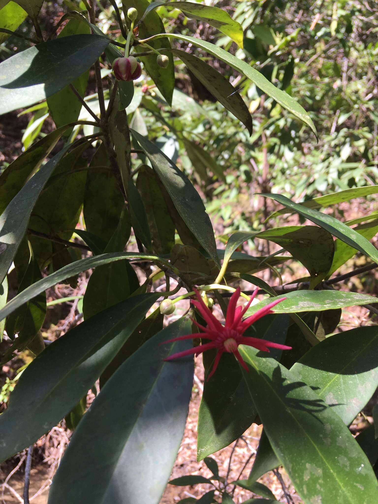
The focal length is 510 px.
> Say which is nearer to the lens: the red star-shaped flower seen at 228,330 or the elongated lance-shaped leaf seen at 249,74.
the red star-shaped flower
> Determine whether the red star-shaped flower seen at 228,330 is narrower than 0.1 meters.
yes
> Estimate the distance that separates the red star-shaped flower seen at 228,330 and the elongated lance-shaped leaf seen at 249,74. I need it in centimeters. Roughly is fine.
approx. 13 centimeters
